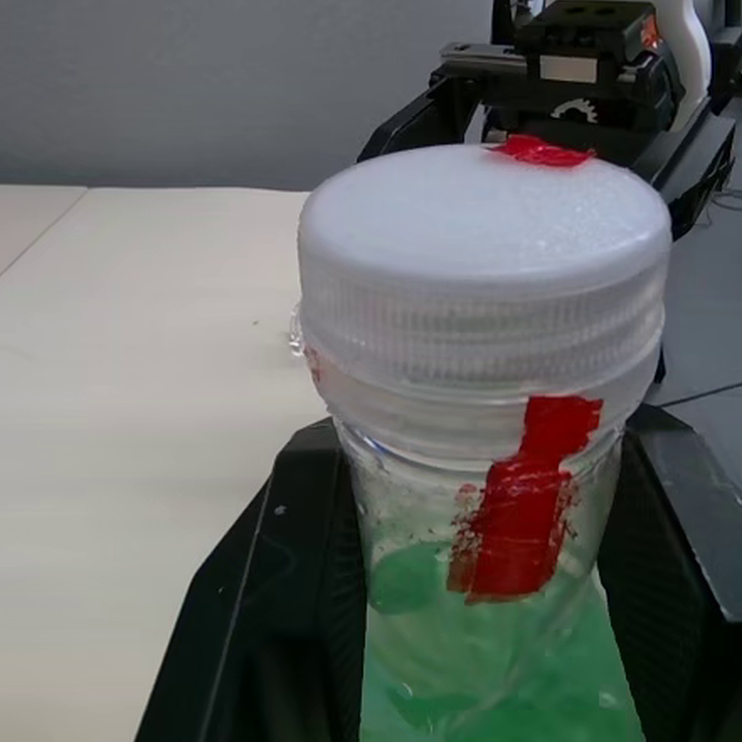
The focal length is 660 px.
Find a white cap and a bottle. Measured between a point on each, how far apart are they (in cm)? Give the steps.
White cap: pixel (471, 271), depth ~ 5.5 cm
Bottle: pixel (483, 310), depth ~ 5.5 cm
Gap in the image plane ~ 0.3 cm
Depth gap = 5.5 - 5.5 = 0.0 cm
Distance = sqrt(gap in the image plane**2 + depth gap**2) = sqrt(0.3**2 + 0.0**2) = 0.3 cm
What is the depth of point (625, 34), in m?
0.183
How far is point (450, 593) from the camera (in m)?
0.074
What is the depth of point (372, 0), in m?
0.570
